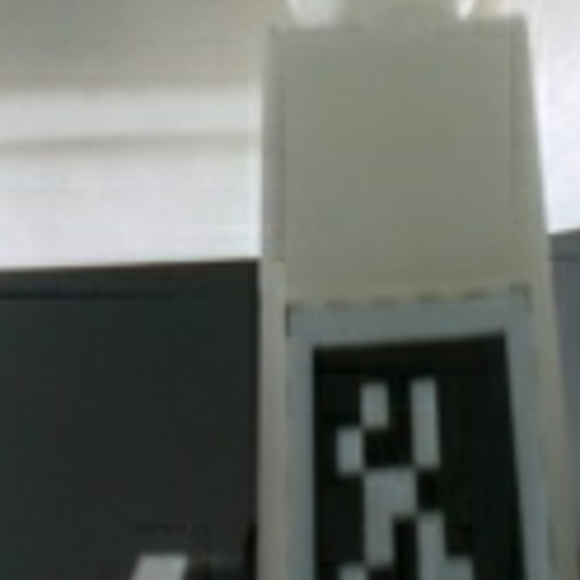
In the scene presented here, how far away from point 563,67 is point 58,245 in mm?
97

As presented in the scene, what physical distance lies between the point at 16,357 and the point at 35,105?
113mm

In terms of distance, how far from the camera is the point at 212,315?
22.1cm

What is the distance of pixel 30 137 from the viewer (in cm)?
13.5

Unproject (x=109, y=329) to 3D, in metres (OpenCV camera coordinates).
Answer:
(-0.052, 0.006, 0.225)

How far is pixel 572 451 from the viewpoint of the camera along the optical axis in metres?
0.265

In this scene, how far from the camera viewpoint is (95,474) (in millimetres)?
275

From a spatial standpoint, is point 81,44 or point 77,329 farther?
point 77,329

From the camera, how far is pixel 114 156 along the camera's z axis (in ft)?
0.450

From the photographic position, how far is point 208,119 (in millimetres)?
133

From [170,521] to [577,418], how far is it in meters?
0.155

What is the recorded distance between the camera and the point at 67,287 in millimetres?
214

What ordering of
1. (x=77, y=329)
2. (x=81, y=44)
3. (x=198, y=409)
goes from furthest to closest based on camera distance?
1. (x=198, y=409)
2. (x=77, y=329)
3. (x=81, y=44)

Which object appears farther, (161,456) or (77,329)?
(161,456)

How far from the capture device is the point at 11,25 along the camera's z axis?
13.5 cm

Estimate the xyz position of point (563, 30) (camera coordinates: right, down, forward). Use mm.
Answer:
(45, -24, 117)

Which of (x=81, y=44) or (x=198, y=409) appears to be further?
(x=198, y=409)

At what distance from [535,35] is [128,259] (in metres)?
0.082

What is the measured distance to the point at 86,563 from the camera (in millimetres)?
318

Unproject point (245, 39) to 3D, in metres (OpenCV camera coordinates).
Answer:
(-0.008, -0.025, 0.132)

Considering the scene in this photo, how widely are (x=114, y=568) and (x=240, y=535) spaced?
5.5 centimetres

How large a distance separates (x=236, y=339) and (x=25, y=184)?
0.094 meters

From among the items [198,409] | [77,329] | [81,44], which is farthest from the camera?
[198,409]
